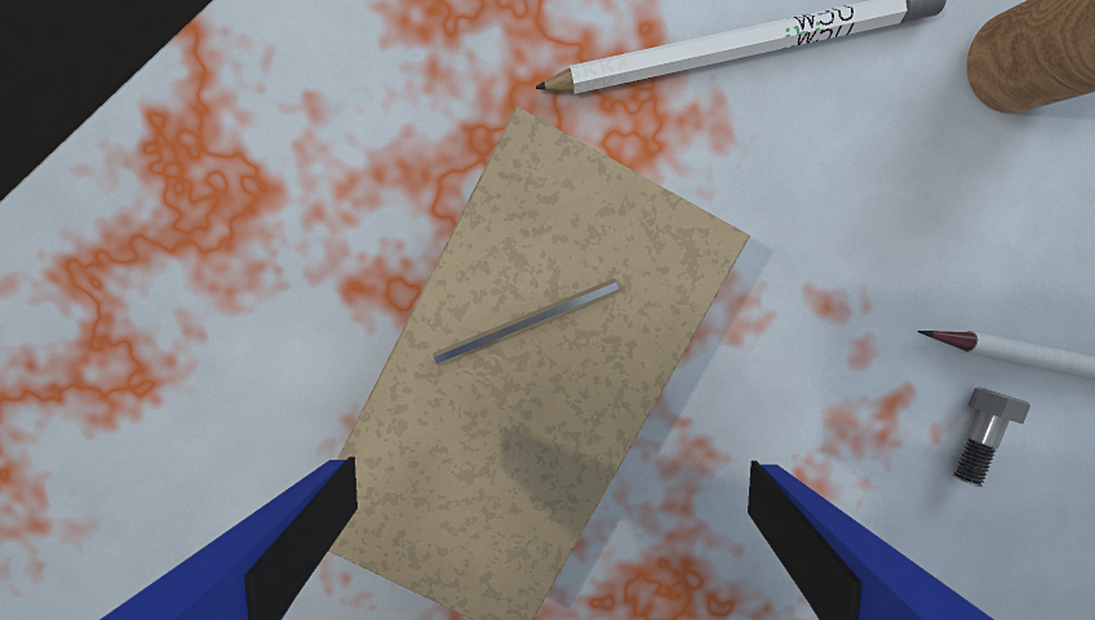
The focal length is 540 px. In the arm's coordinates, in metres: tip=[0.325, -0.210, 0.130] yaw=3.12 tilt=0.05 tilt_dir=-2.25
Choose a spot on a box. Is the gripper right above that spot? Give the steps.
Box: pixel (539, 398)
Going straight down, the gripper lands at: (547, 402)
Gap right in the picture ≈ -0.002 m
Gap up in the picture ≈ 0.001 m
Picture right, in the arm's axes = (cos(yaw), sin(yaw)) = (cos(3.12), sin(3.12)) = (-1.000, 0.022)
Picture up, in the arm's axes = (-sin(yaw), cos(yaw)) = (-0.022, -1.000)
Move = gap right × picture right + gap up × picture up = -0.002 × (-1.000, 0.022) + 0.001 × (-0.022, -1.000) = (0.002, -0.001) m
Target = tip + move = (0.325, -0.210) + (0.002, -0.001) = (0.327, -0.211) m
Distance to move = √(0.002² + (-0.001)²) = 0.002 m
Lined up (within 0.02 m)? 0.002 < 0.02, so yes
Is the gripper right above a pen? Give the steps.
Pen: pixel (1018, 351)
Going straight down, the gripper lands at: (547, 402)
Gap right in the picture ≈ 0.180 m
Gap up in the picture ≈ 0.012 m
Picture right, in the arm's axes = (cos(yaw), sin(yaw)) = (cos(3.12), sin(3.12)) = (-1.000, 0.022)
Picture up, in the arm's axes = (-sin(yaw), cos(yaw)) = (-0.022, -1.000)
Move = gap right × picture right + gap up × picture up = 0.180 × (-1.000, 0.022) + 0.012 × (-0.022, -1.000) = (-0.180, -0.008) m
Target = tip + move = (0.325, -0.210) + (-0.180, -0.008) = (0.145, -0.218) m
Distance to move = √((-0.180)² + (-0.008)²) = 0.180 m
Lined up (within 0.02 m)? 0.180 ≥ 0.02, so no
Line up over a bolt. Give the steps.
Bolt: pixel (987, 432)
Going straight down, the gripper lands at: (547, 402)
Gap right in the picture ≈ 0.169 m
Gap up in the picture ≈ -0.018 m
Picture right, in the arm's axes = (cos(yaw), sin(yaw)) = (cos(3.12), sin(3.12)) = (-1.000, 0.022)
Picture up, in the arm's axes = (-sin(yaw), cos(yaw)) = (-0.022, -1.000)
Move = gap right × picture right + gap up × picture up = 0.169 × (-1.000, 0.022) + (-0.018) × (-0.022, -1.000) = (-0.169, 0.022) m
Target = tip + move = (0.325, -0.210) + (-0.169, 0.022) = (0.156, -0.188) m
Distance to move = √((-0.169)² + 0.022²) = 0.170 m
Lined up already (within 0.02 m)? 0.170 ≥ 0.02, so no
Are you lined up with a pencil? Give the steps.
Pencil: pixel (740, 43)
Going straight down, the gripper lands at: (547, 402)
Gap right in the picture ≈ 0.067 m
Gap up in the picture ≈ 0.121 m
Picture right, in the arm's axes = (cos(yaw), sin(yaw)) = (cos(3.12), sin(3.12)) = (-1.000, 0.022)
Picture up, in the arm's axes = (-sin(yaw), cos(yaw)) = (-0.022, -1.000)
Move = gap right × picture right + gap up × picture up = 0.067 × (-1.000, 0.022) + 0.121 × (-0.022, -1.000) = (-0.070, -0.120) m
Target = tip + move = (0.325, -0.210) + (-0.070, -0.120) = (0.255, -0.330) m
Distance to move = √((-0.070)² + (-0.120)²) = 0.139 m
Lined up (within 0.02 m)? 0.139 ≥ 0.02, so no
